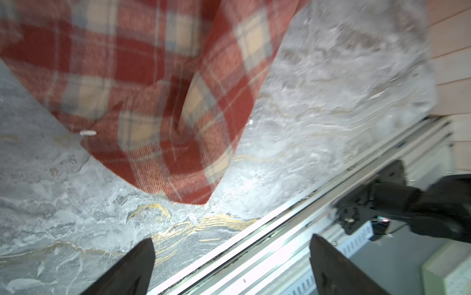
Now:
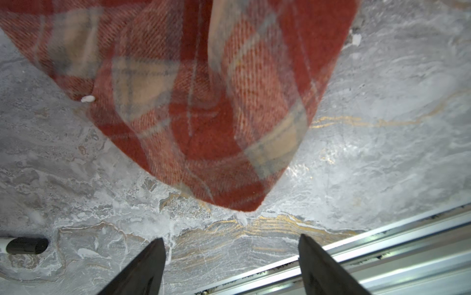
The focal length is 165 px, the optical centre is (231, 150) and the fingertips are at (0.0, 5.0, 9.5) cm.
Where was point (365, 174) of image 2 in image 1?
[258, 185]
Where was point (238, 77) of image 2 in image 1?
[205, 135]
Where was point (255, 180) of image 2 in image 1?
[206, 185]
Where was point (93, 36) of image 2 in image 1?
[105, 95]
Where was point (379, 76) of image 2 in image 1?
[260, 138]
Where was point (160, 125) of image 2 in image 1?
[153, 154]
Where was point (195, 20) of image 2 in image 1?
[174, 99]
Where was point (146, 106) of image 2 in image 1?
[142, 142]
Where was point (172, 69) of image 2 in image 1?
[157, 121]
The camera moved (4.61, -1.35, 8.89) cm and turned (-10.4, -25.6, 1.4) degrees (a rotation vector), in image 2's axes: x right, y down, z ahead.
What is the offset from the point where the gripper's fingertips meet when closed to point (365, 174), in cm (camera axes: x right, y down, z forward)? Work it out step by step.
In image 1: (258, 185)
Lens distortion: small
Without the rotation = (258, 185) rotated by (10.4, 25.6, -1.4) degrees = (345, 156)
Disparity in x = 345 - 365 = -20 px
Pixels from centre = 345 - 231 = 114 px
Depth = (focal length * move right - pixels from centre * move ahead) / disparity = (165 * 4.61 - 114 * 8.89) / (-20) = (760.65 - 1013.46) / (-20) = -252.81 / (-20) = 12.6 cm
Right of the camera ≈ 10.3 cm
Down from the camera ≈ 1.6 cm
From the fingertips = (right, down, depth) - fingertips = (10.3, 1.6, 12.6) - (0.0, 5.0, 9.5) = (10.3, -3.4, 3.1) cm
Between the fingers? no
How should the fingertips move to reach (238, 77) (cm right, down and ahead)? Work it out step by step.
In image 1: (205, 135)
Lens distortion: small
Without the rotation = (205, 135) rotated by (10.4, 25.6, -1.4) degrees = (280, 102)
Disparity in x = 280 - 238 = 42 px
Pixels from centre = 280 - 231 = 49 px
Depth = (focal length * move right - pixels from centre * move ahead) / disparity = (165 * 4.61 - 49 * 8.89) / 42 = (760.65 - 435.61) / 42 = 325.04 / 42 = 7.7 cm
Right of the camera ≈ 0.3 cm
Down from the camera ≈ -3.2 cm
From the fingertips = (right, down, depth) - fingertips = (0.3, -3.2, 7.7) - (0.0, 5.0, 9.5) = (0.3, -8.2, -1.8) cm
Between the fingers? no
